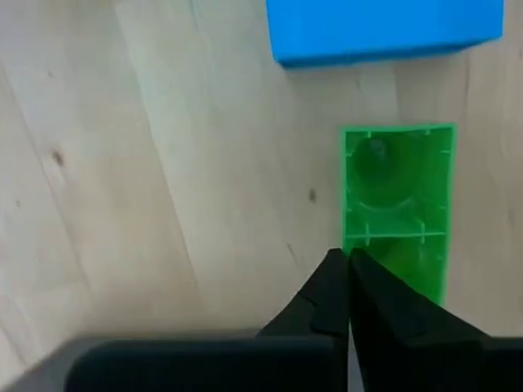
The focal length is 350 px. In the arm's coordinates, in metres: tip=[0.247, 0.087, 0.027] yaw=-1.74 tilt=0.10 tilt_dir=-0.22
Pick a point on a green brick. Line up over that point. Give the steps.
Green brick: at (400, 196)
Where the gripper would land: (335, 225)
Error right in the picture ~ 0.020 m
Error up in the picture ~ 0.018 m
Picture right, in the arm's axes = (cos(yaw), sin(yaw)) = (cos(-1.74), sin(-1.74)) = (-0.168, -0.986)
Picture up, in the arm's axes = (-sin(yaw), cos(yaw)) = (0.986, -0.168)
Move = error right * picture right + error up * picture up = 0.020 * (-0.168, -0.986) + 0.018 * (0.986, -0.168) = (0.014, -0.023) m
Goal = tip + move = (0.247, 0.087) + (0.014, -0.023) = (0.261, 0.064) m
Distance to move = sqrt(0.014**2 + (-0.023)**2) = 0.027 m
Lined up before moving (within 0.02 m)? 0.027 >= 0.02, so no
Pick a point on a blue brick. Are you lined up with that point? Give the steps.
Blue brick: at (384, 27)
Where the gripper would land: (335, 225)
Error right in the picture ~ 0.011 m
Error up in the picture ~ 0.067 m
Picture right, in the arm's axes = (cos(yaw), sin(yaw)) = (cos(-1.74), sin(-1.74)) = (-0.168, -0.986)
Picture up, in the arm's axes = (-sin(yaw), cos(yaw)) = (0.986, -0.168)
Move = error right * picture right + error up * picture up = 0.011 * (-0.168, -0.986) + 0.067 * (0.986, -0.168) = (0.064, -0.022) m
Goal = tip + move = (0.247, 0.087) + (0.064, -0.022) = (0.311, 0.065) m
Distance to move = sqrt(0.064**2 + (-0.022)**2) = 0.068 m
Lined up (within 0.02 m)? 0.068 >= 0.02, so no
